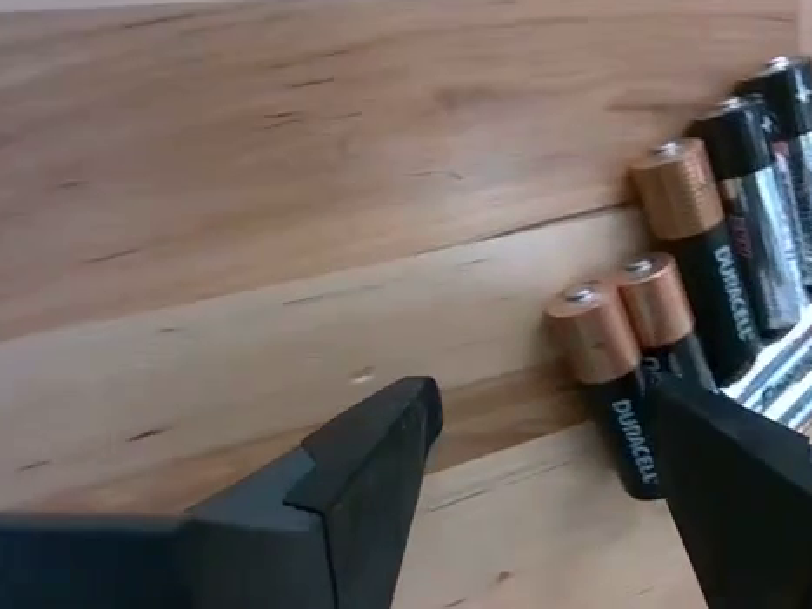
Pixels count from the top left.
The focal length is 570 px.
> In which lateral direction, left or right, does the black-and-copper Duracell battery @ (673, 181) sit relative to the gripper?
Right, no doubt.
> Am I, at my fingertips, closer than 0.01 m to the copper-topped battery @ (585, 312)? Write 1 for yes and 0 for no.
0
